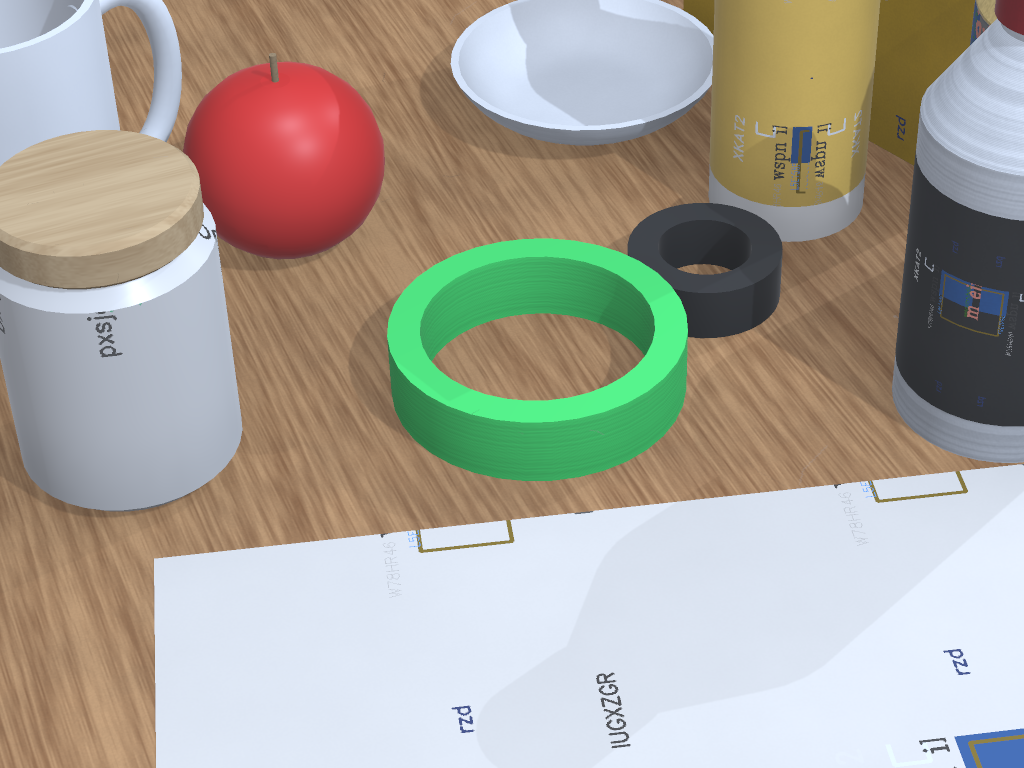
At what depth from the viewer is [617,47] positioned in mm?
896

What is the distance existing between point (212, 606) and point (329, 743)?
0.218 ft

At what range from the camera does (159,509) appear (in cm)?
70.2

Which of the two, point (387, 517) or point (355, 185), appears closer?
point (387, 517)

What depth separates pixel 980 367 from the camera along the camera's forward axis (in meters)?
0.687

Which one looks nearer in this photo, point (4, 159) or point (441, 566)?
point (441, 566)

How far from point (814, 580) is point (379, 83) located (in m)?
0.319

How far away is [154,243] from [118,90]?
0.268 m

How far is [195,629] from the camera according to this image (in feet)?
2.167

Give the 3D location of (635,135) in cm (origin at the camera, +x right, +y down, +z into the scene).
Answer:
(4.6, -9.2, 83.3)

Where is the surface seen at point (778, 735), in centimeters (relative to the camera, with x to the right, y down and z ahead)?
(7.3, 9.7, 62.2)

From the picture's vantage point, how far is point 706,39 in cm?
87.0

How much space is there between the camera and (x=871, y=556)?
67.6cm

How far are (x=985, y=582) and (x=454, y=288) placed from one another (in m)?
0.202

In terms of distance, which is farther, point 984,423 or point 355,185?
point 355,185

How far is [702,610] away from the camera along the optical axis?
2.168 ft

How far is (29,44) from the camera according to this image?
2.307ft

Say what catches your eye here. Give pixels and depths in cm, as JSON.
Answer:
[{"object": "bowl", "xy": [584, 68], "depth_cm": 89.0}, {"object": "jar", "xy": [114, 321], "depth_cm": 64.8}]
